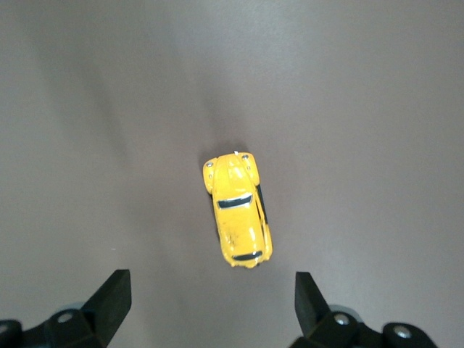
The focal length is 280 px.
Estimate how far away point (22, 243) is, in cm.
27.5
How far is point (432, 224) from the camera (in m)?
0.260
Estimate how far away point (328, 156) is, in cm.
25.4
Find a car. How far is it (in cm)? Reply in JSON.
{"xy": [236, 212], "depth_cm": 22.9}
